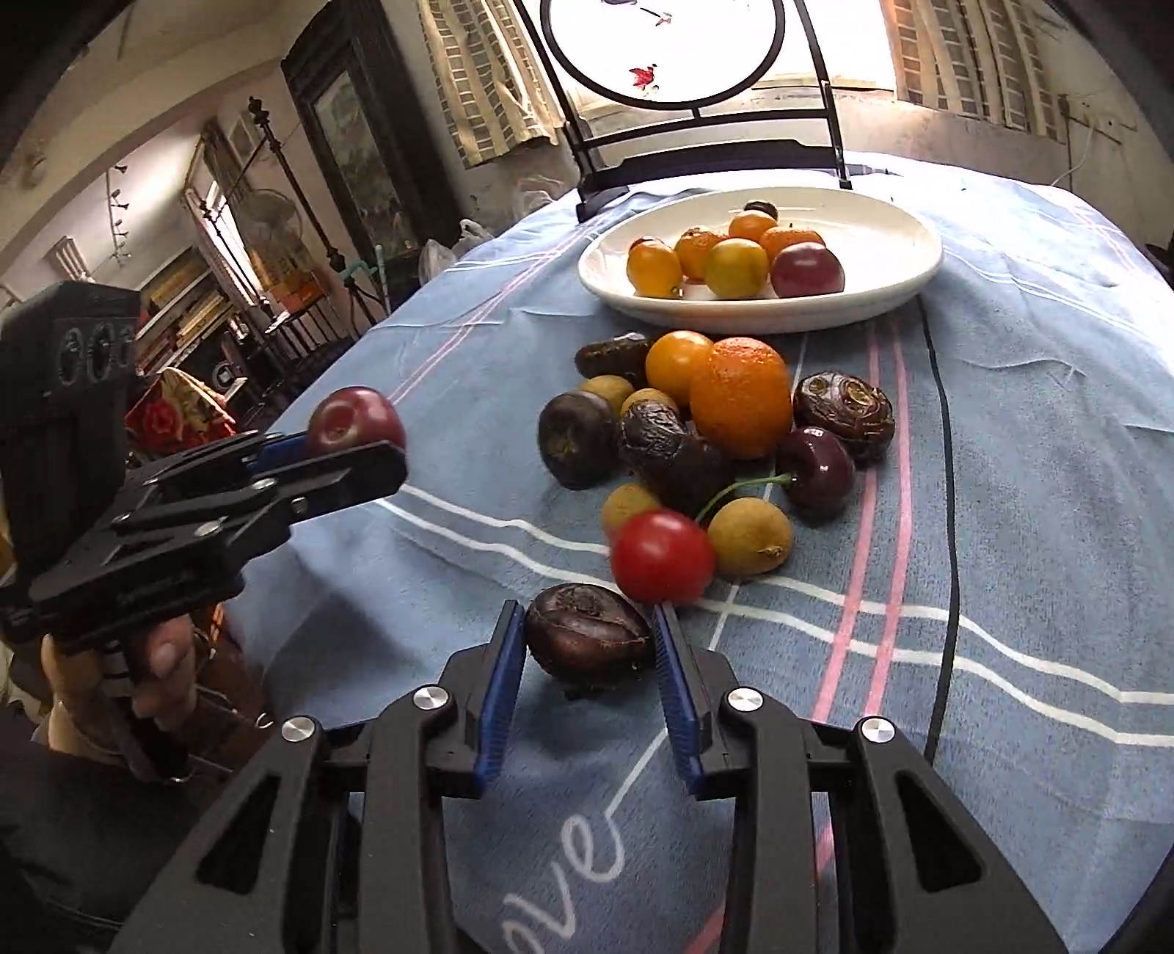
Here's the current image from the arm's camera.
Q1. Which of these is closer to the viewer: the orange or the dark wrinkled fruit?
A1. the dark wrinkled fruit

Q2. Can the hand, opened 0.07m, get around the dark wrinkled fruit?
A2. yes

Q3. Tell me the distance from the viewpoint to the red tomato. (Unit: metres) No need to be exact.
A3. 0.12m

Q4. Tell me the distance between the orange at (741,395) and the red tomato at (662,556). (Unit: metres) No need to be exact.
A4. 0.06m

